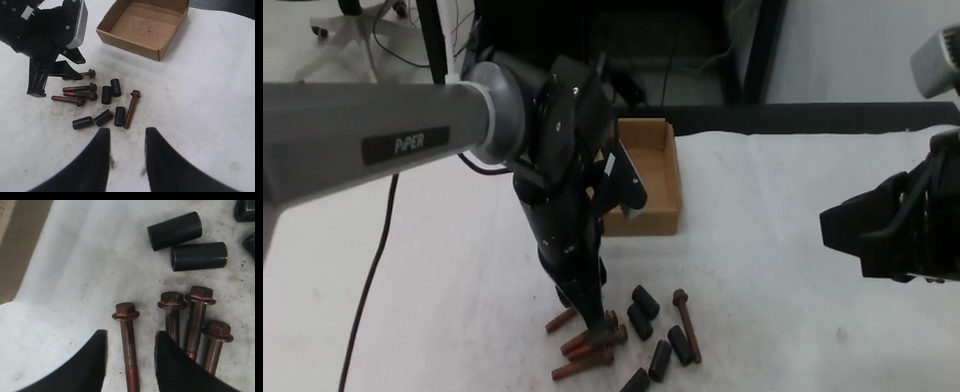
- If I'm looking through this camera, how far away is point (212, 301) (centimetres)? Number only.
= 13.1
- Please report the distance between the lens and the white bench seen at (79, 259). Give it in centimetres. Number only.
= 15.2
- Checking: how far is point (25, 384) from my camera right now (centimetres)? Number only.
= 16.6
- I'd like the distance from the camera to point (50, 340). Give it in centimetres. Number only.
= 16.1
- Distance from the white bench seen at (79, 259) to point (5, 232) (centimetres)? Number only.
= 5.0
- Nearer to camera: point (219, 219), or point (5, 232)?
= point (5, 232)
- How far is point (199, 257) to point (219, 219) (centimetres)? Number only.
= 3.5
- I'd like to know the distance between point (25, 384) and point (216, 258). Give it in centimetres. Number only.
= 17.9
